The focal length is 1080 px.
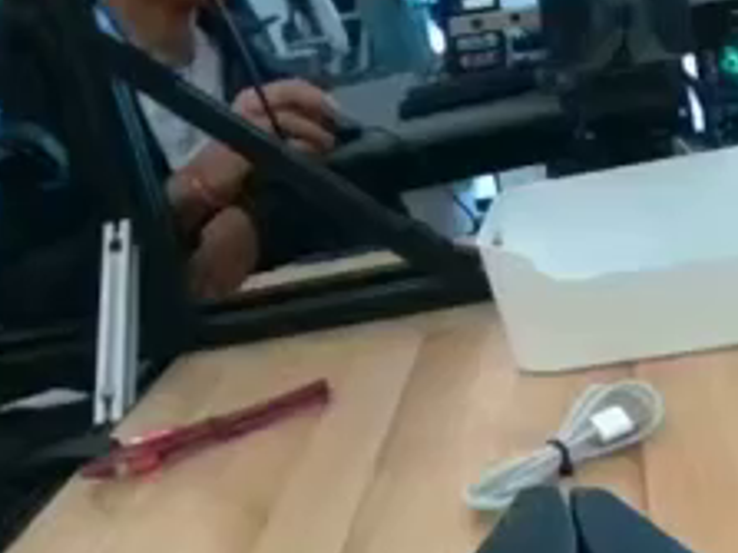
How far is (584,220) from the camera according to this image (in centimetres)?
69.6

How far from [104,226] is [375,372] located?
24.0 centimetres

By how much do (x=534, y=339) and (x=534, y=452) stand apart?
4.50 inches

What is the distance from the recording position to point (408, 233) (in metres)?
0.759

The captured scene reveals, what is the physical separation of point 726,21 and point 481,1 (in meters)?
0.138

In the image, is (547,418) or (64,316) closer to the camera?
(547,418)

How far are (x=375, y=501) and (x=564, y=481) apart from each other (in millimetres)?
93

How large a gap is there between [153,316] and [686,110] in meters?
0.403

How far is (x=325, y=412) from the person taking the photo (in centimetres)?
63.9

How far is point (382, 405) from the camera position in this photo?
2.061 feet

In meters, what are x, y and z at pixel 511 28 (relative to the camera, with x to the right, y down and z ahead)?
(0.083, -0.141, 0.617)

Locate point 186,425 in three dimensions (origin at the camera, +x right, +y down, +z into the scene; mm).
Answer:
(-111, 93, 678)

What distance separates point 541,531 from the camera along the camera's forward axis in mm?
91

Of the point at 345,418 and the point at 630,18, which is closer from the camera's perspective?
the point at 630,18

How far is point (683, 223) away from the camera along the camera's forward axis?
0.676m

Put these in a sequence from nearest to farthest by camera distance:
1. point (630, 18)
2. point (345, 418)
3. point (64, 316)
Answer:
point (630, 18)
point (345, 418)
point (64, 316)

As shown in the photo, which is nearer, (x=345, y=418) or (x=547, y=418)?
(x=547, y=418)

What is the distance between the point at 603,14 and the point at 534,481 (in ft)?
0.778

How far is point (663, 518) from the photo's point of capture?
1.437 ft

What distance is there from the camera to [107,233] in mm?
785

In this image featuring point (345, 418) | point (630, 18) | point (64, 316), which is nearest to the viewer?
point (630, 18)

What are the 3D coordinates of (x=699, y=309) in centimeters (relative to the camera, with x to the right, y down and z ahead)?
(18.2, 1.8, 57.3)

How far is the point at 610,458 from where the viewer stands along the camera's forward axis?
0.499 metres
